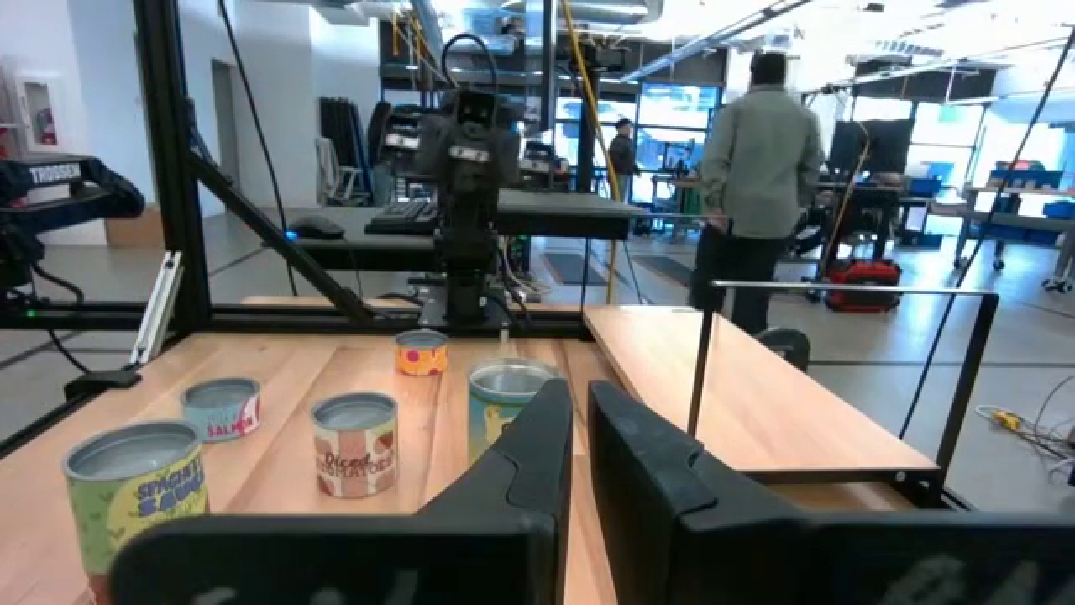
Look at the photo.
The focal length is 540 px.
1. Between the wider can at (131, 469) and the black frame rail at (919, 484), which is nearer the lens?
The wider can.
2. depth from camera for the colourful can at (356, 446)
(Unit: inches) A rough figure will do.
15 in.
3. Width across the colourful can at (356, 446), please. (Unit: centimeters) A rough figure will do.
6 cm.
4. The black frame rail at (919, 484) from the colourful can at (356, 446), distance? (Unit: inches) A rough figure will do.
16 in.
